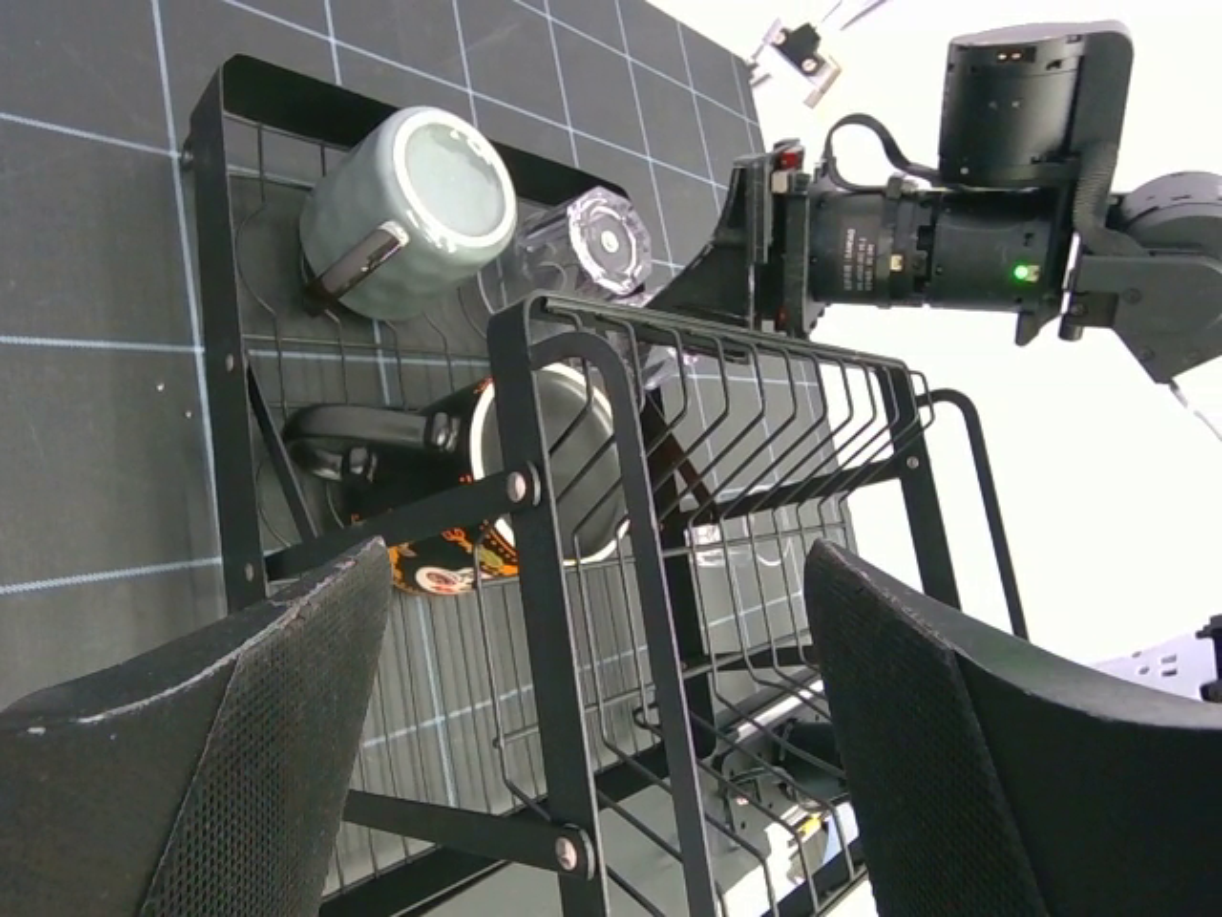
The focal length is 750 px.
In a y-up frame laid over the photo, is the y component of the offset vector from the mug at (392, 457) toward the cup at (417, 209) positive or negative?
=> Positive
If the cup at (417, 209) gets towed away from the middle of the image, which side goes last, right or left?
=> Right
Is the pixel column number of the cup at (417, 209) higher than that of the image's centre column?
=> No
